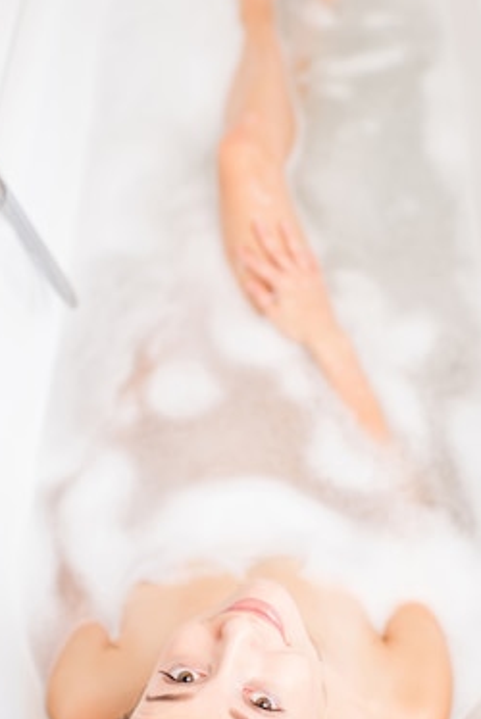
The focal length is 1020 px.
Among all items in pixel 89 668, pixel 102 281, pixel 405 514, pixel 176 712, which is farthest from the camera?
pixel 102 281

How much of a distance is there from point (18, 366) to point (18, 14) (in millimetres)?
631

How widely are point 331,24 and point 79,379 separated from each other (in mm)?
910

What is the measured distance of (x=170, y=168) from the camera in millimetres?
1853

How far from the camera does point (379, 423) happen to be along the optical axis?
1.48m

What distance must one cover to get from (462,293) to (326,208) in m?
0.31

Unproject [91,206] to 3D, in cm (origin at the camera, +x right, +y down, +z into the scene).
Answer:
(-25, -26, 180)

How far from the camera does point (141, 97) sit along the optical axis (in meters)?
1.95

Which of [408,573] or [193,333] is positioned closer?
[408,573]

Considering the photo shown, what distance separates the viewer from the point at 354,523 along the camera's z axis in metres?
1.40

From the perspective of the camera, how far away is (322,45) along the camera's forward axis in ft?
6.56

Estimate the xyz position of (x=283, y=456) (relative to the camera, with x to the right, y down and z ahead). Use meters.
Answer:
(0.06, 0.14, 1.46)

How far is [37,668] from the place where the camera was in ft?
4.18

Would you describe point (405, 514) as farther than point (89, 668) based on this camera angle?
Yes

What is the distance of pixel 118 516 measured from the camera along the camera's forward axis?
1.43 metres

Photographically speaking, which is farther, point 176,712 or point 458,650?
point 458,650

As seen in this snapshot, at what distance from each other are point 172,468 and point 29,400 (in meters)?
0.23

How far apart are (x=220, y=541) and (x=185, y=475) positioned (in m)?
0.11

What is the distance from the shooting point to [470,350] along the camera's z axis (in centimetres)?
152

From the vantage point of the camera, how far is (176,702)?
0.93 m

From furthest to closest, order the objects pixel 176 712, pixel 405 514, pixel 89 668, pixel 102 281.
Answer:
pixel 102 281, pixel 405 514, pixel 89 668, pixel 176 712

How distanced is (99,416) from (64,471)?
106 millimetres

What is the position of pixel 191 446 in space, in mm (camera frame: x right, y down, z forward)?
(-71, 127, 1483)
